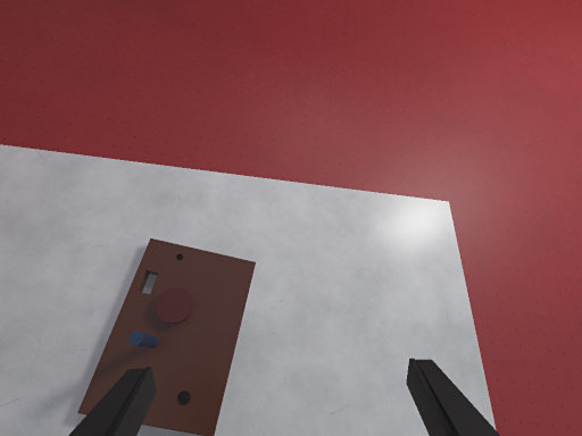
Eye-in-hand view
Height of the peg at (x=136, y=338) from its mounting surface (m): 0.049
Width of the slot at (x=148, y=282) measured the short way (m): 0.010
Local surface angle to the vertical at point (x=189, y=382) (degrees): 90
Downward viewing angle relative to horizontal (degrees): 63
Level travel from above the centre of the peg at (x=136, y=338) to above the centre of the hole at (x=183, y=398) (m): 0.047
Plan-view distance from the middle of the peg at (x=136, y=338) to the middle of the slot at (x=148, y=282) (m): 0.048
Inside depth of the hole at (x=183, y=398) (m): 0.009
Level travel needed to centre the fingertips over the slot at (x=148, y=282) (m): 0.112
